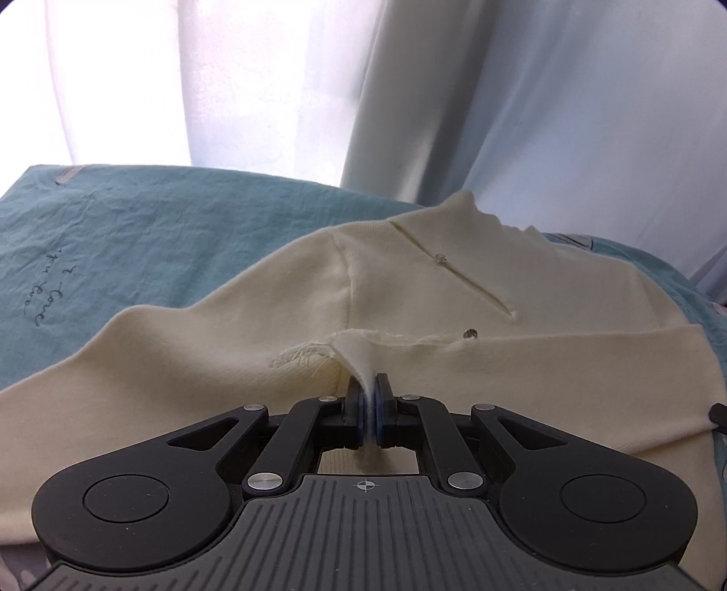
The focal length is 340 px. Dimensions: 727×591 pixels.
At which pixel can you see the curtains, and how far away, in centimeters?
(545,136), 31.4 centimeters

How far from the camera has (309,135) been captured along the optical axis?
0.315 m

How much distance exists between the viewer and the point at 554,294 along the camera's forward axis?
10.03 inches

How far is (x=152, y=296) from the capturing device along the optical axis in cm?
19.8

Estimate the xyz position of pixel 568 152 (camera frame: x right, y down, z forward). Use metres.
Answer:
(0.243, -0.176, 0.325)

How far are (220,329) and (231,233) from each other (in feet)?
0.310

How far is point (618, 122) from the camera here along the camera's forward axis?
27.8cm

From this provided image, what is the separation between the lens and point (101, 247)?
8.56 inches

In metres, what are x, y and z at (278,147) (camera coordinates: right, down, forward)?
(-0.089, -0.160, 0.325)

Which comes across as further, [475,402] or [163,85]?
[163,85]

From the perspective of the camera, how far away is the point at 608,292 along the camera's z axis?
0.271 m

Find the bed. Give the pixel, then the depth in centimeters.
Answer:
[136,254], 21.9 centimeters

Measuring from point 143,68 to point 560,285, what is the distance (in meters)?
0.456

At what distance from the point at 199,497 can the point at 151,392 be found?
12.6 centimetres

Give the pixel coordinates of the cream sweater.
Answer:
(454, 328)

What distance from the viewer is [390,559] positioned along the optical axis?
41 mm

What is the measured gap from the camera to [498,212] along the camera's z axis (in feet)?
1.329

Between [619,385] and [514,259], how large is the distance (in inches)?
5.53

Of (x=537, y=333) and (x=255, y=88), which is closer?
(x=537, y=333)

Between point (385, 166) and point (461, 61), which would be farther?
point (385, 166)
